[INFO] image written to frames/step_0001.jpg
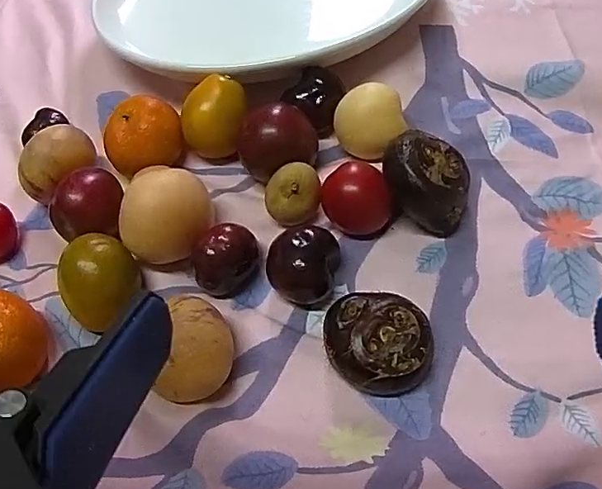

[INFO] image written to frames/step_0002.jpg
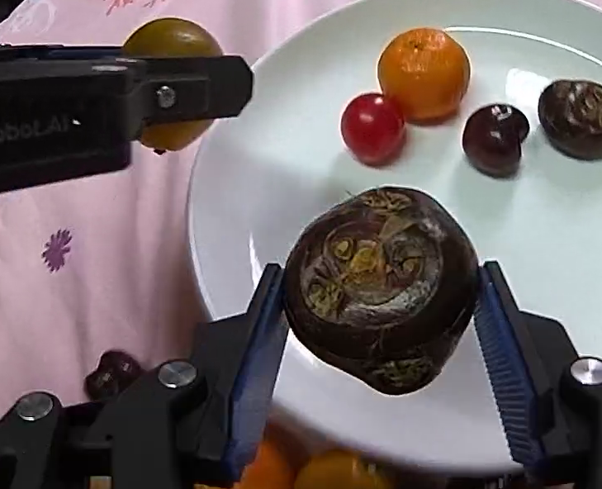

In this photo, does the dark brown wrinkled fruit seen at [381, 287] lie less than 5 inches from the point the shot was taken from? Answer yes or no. yes
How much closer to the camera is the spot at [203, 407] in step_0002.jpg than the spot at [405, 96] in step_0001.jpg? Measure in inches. 7.8
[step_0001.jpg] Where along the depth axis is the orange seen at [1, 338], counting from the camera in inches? 7.5
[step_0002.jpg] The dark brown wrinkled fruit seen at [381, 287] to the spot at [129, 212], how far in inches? 8.4
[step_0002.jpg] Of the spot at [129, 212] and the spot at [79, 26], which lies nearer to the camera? spot at [129, 212]
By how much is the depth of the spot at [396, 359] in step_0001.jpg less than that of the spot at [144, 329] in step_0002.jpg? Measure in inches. 2.4
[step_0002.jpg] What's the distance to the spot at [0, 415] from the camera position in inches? 9.5
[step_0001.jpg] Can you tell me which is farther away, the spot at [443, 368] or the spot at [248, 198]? spot at [248, 198]
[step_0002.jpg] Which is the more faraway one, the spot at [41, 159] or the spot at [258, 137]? spot at [258, 137]
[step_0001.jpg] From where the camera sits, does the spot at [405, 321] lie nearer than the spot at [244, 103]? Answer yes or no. yes
